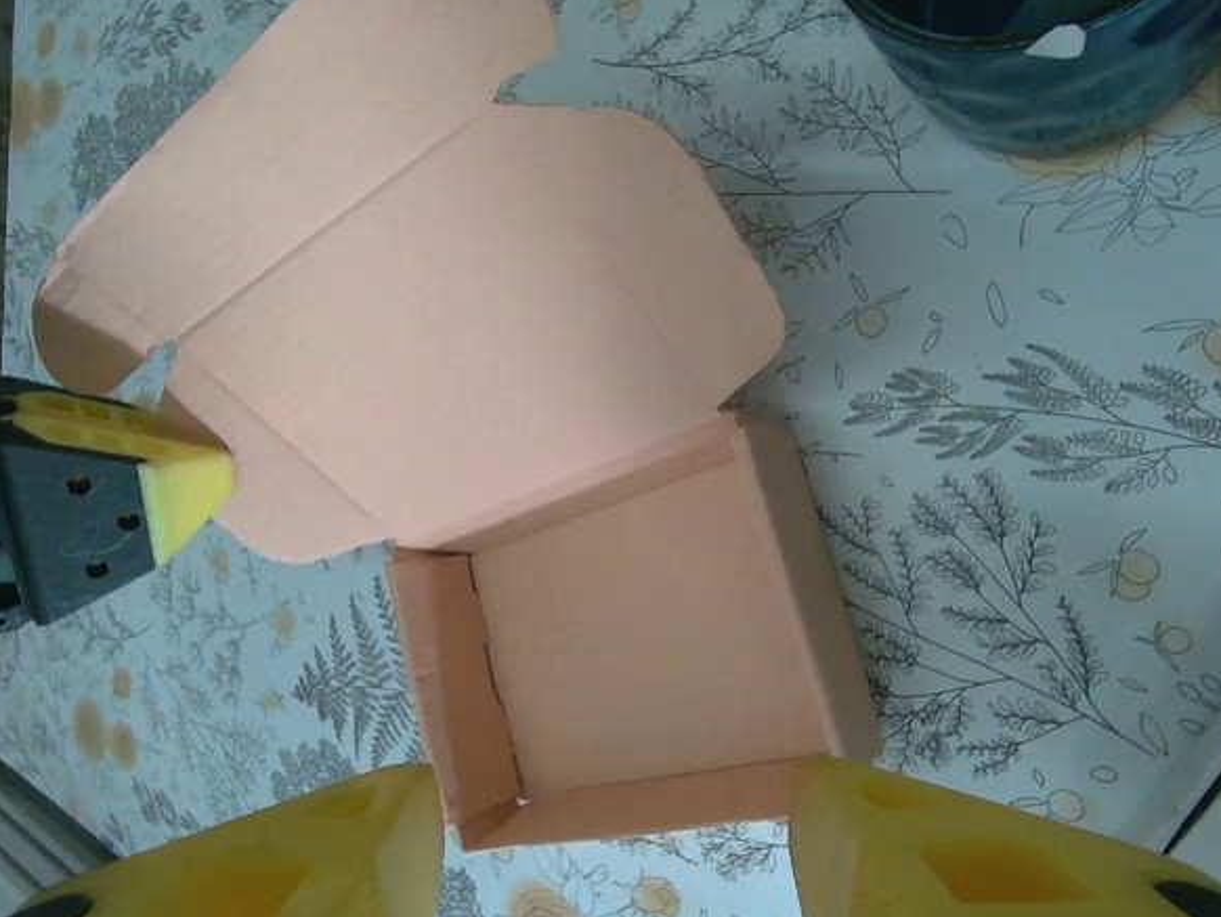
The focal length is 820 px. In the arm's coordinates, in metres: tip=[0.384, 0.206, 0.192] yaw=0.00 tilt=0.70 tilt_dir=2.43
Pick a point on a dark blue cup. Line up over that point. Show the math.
Dark blue cup: pixel (947, 40)
Spot straight below the gripper: (931, 599)
Error right in the image ~ 0.022 m
Error up in the image ~ 0.120 m
Image right, in the arm's axes = (cos(yaw), sin(yaw)) = (cos(0.00), sin(0.00)) = (1.000, 0.000)
Image up, in the arm's axes = (-sin(yaw), cos(yaw)) = (0.000, 1.000)
Move = error right * image right + error up * image up = 0.022 * (1.000, 0.000) + 0.120 * (0.000, 1.000) = (0.022, 0.120) m
Target = tip + move = (0.384, 0.206) + (0.022, 0.120) = (0.406, 0.326) m
Distance to move = sqrt(0.022**2 + 0.120**2) = 0.122 m
Lined up already (within 0.02 m)? 0.122 >= 0.02, so no
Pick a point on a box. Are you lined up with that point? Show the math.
Box: pixel (466, 324)
Spot straight below the gripper: (931, 599)
Error right in the image ~ -0.105 m
Error up in the image ~ 0.081 m
Image right, in the arm's axes = (cos(yaw), sin(yaw)) = (cos(0.00), sin(0.00)) = (1.000, 0.000)
Image up, in the arm's axes = (-sin(yaw), cos(yaw)) = (0.000, 1.000)
Move = error right * image right + error up * image up = -0.105 * (1.000, 0.000) + 0.081 * (0.000, 1.000) = (-0.105, 0.081) m
Target = tip + move = (0.384, 0.206) + (-0.105, 0.081) = (0.279, 0.287) m
Distance to move = sqrt((-0.105)**2 + 0.081**2) = 0.133 m
Lined up (within 0.02 m)? 0.133 >= 0.02, so no
